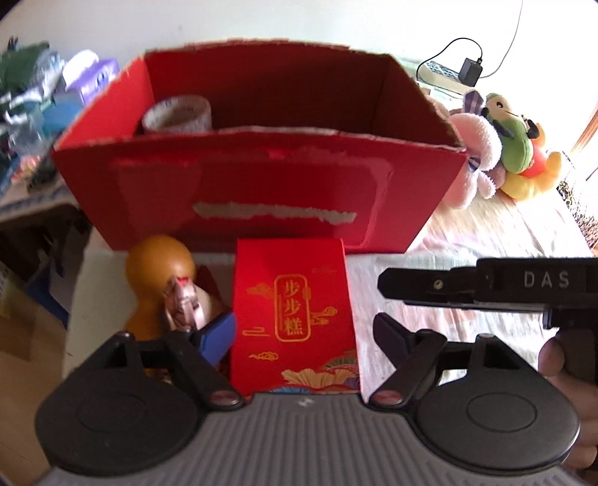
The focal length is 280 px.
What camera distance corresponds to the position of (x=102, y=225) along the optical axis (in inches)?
7.55

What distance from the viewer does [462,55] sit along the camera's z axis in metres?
0.573

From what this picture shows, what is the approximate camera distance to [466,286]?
0.096 metres

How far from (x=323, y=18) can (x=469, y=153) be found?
52.7cm

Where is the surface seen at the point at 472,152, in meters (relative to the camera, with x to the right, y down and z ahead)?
(0.183, -0.106, 0.257)

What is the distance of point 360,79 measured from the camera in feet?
0.900

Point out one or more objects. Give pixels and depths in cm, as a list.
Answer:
- open red cardboard box [261,194]: 17.6 cm

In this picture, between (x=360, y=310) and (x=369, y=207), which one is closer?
(x=369, y=207)

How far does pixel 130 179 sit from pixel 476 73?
2.293 ft

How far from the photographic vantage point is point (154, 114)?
271mm

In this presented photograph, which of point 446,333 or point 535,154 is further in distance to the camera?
point 535,154

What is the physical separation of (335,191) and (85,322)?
24.6 centimetres

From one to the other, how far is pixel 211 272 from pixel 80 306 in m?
0.142

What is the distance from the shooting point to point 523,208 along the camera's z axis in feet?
1.071

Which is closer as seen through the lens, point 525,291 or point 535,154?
point 525,291

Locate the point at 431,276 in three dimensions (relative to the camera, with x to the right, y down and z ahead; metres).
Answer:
(0.057, 0.013, 0.120)

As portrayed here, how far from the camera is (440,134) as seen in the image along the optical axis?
0.569ft

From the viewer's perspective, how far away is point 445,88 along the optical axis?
52.3 centimetres
